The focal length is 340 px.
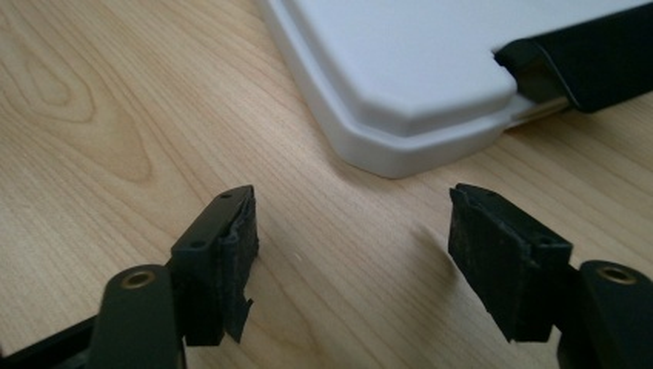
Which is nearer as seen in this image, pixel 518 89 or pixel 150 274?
pixel 150 274

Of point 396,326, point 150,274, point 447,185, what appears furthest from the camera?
point 447,185

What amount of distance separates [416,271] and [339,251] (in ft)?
0.084

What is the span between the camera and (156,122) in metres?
0.128

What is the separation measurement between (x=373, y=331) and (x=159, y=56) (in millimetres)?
137

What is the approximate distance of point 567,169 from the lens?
0.128 metres

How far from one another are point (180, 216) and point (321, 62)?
7.1cm

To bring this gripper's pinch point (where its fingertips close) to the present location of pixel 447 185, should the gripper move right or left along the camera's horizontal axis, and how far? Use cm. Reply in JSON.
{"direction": "right", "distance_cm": 3.6}

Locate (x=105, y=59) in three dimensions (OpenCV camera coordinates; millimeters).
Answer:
(-93, -53, 140)

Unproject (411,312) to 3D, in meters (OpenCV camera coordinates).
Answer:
(0.026, 0.039, 0.102)

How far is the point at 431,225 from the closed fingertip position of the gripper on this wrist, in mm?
29

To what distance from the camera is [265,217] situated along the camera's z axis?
0.113 meters

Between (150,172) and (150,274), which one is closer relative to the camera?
(150,274)

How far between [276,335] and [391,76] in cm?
8.7

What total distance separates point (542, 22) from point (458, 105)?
0.175 ft

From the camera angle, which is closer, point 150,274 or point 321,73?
point 150,274

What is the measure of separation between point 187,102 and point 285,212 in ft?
0.203

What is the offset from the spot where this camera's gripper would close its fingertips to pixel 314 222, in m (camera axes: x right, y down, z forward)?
(-0.013, 0.006, 0.001)

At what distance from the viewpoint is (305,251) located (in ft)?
0.357

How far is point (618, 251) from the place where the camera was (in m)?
0.114

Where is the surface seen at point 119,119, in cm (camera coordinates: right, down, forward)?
(-7.9, -2.5, 12.7)

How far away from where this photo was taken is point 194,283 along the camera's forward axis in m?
0.064

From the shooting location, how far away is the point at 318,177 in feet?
0.397

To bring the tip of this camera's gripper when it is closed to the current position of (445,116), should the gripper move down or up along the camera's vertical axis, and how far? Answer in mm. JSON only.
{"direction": "up", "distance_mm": 28}

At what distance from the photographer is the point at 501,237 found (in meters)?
0.070

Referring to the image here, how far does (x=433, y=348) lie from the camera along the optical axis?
98 mm

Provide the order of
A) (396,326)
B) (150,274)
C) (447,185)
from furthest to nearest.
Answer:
(447,185) → (396,326) → (150,274)
